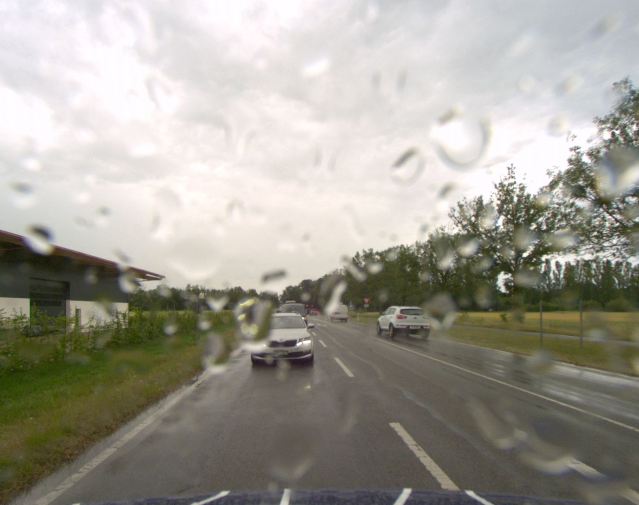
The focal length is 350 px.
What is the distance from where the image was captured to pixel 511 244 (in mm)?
30578

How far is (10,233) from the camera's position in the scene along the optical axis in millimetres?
22520

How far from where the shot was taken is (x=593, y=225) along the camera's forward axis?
1801cm

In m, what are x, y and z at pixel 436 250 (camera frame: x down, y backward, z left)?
(0.06, -40.24, -12.44)

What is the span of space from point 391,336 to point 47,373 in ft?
47.4

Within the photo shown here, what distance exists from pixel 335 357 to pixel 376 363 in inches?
71.8

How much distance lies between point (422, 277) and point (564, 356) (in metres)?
34.1

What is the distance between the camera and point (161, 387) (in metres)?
6.68

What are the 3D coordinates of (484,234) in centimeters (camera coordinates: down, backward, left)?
(-127, -3247, -1392)

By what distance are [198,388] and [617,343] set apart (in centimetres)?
1950

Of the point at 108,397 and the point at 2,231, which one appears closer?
the point at 108,397

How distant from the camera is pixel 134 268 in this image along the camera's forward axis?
134ft

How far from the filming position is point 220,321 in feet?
119

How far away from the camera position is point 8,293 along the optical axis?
27490mm

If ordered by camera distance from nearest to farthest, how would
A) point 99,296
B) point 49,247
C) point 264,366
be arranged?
1. point 264,366
2. point 49,247
3. point 99,296

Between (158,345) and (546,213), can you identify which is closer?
(158,345)

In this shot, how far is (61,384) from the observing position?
8.47 m

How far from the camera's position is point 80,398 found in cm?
671

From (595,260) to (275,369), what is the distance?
1937 cm

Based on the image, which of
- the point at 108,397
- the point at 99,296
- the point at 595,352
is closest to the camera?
the point at 108,397

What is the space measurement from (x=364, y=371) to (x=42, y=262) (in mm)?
36291

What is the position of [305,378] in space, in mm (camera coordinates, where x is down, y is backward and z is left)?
(2949, -7874, 340)

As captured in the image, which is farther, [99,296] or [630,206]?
[99,296]
